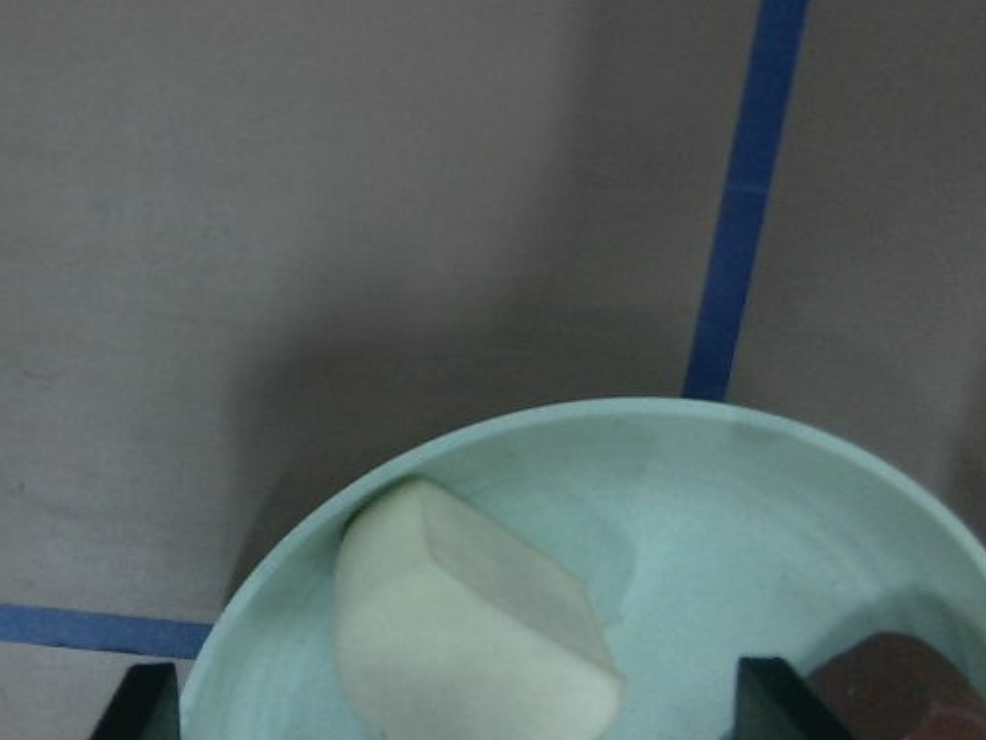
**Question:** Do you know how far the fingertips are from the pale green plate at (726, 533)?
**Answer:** 8.6 centimetres.

